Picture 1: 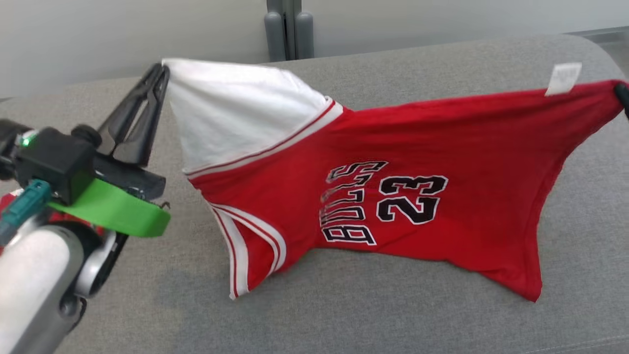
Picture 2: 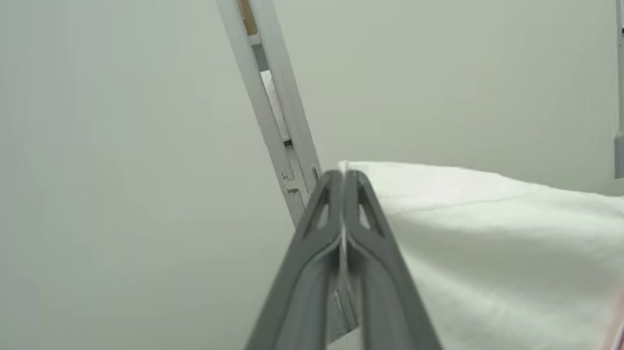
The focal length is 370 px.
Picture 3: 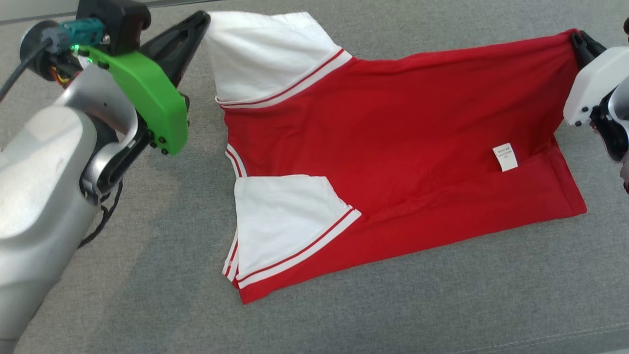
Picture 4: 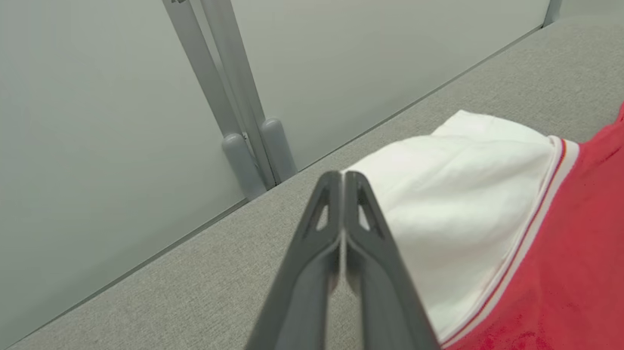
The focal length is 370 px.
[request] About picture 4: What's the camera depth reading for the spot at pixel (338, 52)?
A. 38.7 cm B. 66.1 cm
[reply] B
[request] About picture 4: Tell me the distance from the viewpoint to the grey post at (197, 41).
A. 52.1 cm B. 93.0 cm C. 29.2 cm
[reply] A
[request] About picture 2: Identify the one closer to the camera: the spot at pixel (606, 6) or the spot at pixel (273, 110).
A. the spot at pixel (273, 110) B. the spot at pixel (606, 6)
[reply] A
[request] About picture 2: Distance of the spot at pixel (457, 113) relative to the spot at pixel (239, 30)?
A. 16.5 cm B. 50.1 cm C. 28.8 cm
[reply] B
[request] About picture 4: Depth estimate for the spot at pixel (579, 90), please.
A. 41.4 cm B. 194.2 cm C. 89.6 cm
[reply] A
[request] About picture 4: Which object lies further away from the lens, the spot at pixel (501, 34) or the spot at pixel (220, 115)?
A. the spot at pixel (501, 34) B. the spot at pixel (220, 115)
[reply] A
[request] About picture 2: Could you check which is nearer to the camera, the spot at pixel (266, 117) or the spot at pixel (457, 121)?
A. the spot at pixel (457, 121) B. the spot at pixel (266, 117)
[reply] B
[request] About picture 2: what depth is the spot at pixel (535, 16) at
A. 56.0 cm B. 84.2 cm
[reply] B
